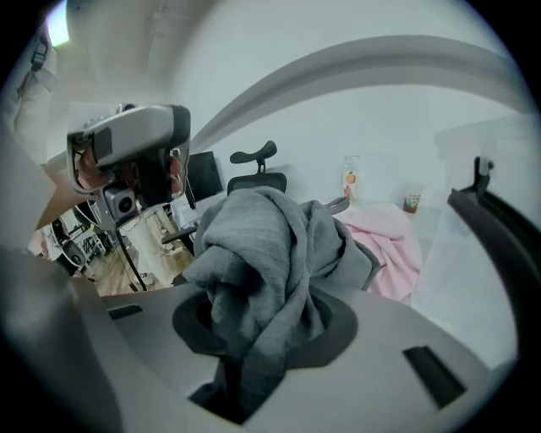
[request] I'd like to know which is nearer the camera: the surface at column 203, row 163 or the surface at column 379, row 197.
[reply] The nearer one is the surface at column 379, row 197.
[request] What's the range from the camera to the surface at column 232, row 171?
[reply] It's about 132.6 cm away.
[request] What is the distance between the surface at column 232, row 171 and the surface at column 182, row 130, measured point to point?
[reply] It comes to 136.9 cm.
